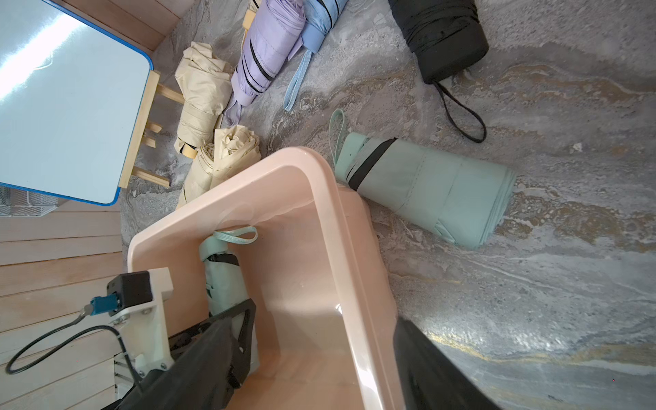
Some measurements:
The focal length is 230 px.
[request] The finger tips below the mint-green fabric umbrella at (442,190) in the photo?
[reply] yes
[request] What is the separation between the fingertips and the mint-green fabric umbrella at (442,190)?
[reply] 0.162 m
